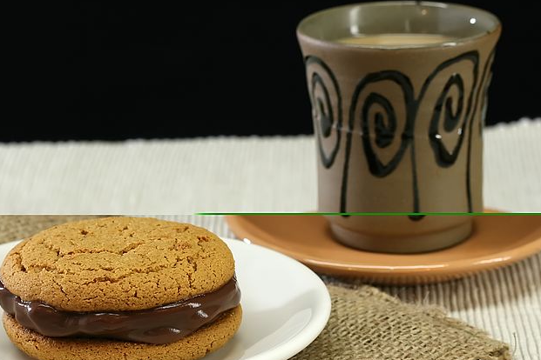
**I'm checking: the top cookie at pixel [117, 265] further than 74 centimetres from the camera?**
no

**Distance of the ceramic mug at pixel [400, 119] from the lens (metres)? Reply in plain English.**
The ceramic mug at pixel [400, 119] lies at roughly 0.642 metres from the camera.

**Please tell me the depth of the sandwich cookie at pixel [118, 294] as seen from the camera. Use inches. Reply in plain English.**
The sandwich cookie at pixel [118, 294] sits 19.8 inches from the camera.

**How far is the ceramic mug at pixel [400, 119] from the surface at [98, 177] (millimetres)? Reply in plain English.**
A straight line from the ceramic mug at pixel [400, 119] to the surface at [98, 177] would be 244 millimetres long.

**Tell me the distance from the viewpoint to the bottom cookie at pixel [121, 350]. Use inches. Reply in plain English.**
Looking through the camera, the bottom cookie at pixel [121, 350] is about 20.0 inches away.

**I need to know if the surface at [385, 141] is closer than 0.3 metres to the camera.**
no

